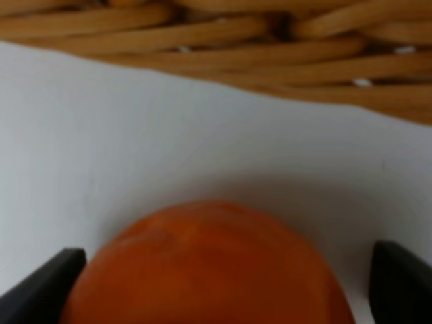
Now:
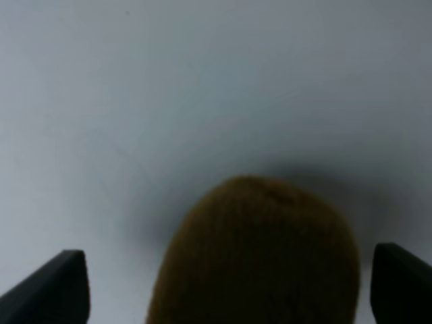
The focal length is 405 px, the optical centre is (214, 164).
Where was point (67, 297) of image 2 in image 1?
on the gripper
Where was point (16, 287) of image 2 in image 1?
on the gripper
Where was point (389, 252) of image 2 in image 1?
on the gripper
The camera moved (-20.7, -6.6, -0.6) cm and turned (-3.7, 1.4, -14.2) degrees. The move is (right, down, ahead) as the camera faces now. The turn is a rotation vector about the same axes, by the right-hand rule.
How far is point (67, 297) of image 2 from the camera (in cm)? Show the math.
In image 1: it moves with the camera, so can't triangulate
Depth by eye ≈ 10.6 cm
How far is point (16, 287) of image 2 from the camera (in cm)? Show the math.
In image 1: it moves with the camera, so can't triangulate
Depth by eye ≈ 9.5 cm
